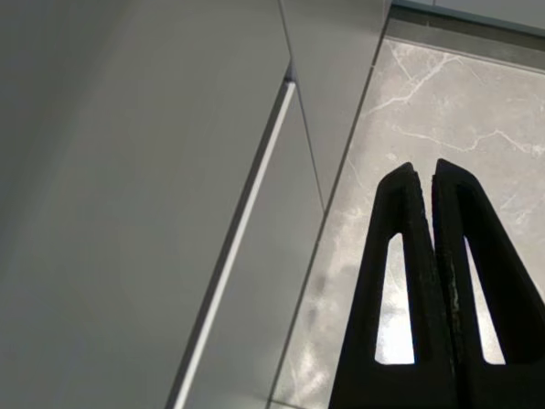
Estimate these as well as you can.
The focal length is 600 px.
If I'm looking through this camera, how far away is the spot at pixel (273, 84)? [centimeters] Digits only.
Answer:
41.0
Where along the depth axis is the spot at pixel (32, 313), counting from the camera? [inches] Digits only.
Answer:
8.2
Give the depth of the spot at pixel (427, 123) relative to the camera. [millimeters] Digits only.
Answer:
906
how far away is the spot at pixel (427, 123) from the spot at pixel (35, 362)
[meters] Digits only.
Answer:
0.780
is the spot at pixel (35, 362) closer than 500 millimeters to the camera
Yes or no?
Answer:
yes
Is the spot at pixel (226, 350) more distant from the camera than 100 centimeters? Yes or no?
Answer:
no
